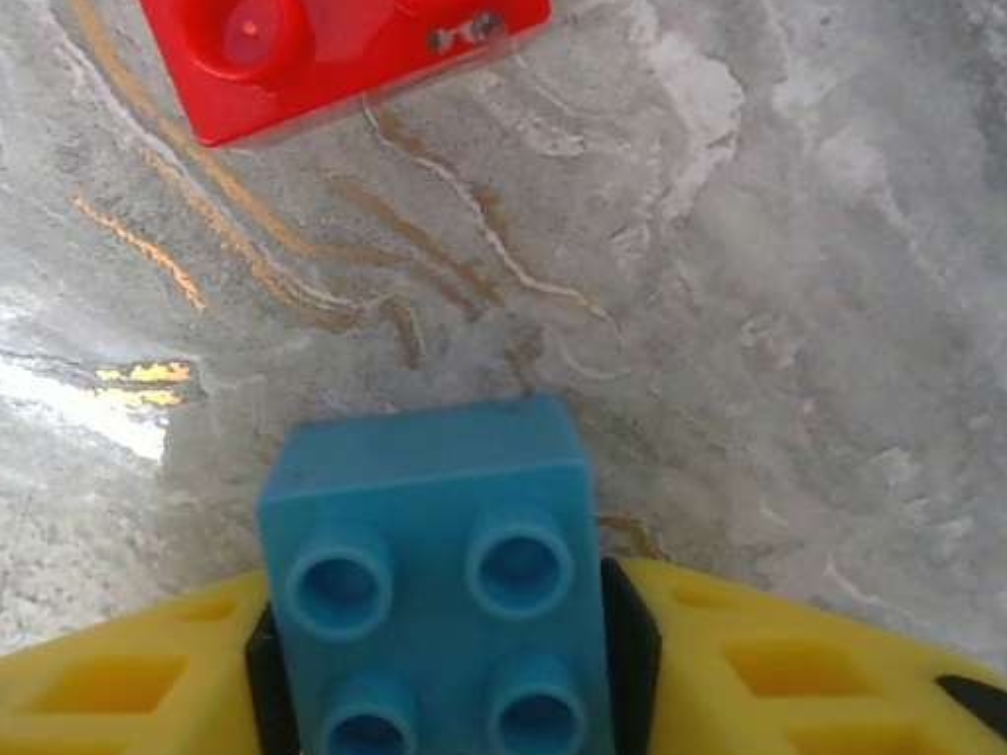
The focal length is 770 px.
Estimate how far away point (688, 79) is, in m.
0.08
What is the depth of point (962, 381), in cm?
8.9
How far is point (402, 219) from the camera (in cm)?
8.5
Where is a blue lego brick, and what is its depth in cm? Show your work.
Location: (430, 545)
Edges: (277, 618), (599, 586)
Span in pixels = √((599 - 277)² + (618 - 586)²) = 324 px
True span ≈ 3.2 cm
Distance from the camera = focal length × true span / span in pixels = 770 × 3.2 / 324 = 7.6 cm
